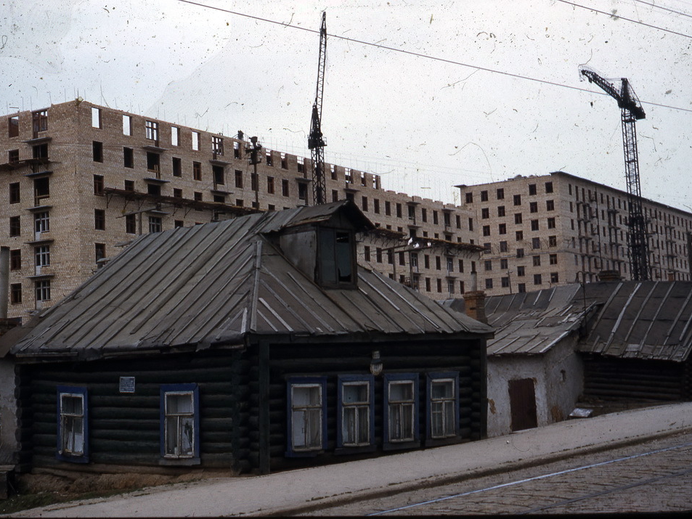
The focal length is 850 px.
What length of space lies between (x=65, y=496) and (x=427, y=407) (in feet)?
29.5

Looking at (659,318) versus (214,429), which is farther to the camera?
(659,318)

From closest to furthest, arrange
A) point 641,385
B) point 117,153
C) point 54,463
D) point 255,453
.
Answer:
point 255,453 → point 54,463 → point 641,385 → point 117,153

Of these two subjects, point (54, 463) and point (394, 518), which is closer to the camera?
point (394, 518)

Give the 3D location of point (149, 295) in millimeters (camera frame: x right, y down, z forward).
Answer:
(-5110, 928, 22053)

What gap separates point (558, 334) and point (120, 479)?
20.2 metres

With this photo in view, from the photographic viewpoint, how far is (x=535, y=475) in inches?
611

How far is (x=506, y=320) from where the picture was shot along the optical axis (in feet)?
127

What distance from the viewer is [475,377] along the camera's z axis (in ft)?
76.5

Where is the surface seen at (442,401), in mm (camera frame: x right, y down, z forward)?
(2527, 3725, 22209)

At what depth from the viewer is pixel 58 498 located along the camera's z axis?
1952cm

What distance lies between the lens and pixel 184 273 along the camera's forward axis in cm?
2258

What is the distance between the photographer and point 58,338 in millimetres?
21317

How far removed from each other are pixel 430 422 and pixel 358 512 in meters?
9.58

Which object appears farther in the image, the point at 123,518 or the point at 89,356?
the point at 89,356

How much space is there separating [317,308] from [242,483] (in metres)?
5.21

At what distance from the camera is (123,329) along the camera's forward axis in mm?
20301

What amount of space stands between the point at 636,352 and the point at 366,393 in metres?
17.8

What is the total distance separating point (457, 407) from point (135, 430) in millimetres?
8386

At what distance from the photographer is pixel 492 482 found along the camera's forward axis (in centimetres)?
1495

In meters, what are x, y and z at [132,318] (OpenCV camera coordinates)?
(-5.26, 1.45, 20.85)

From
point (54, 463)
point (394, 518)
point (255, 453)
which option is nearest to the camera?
point (394, 518)

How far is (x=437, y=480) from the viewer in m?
15.1
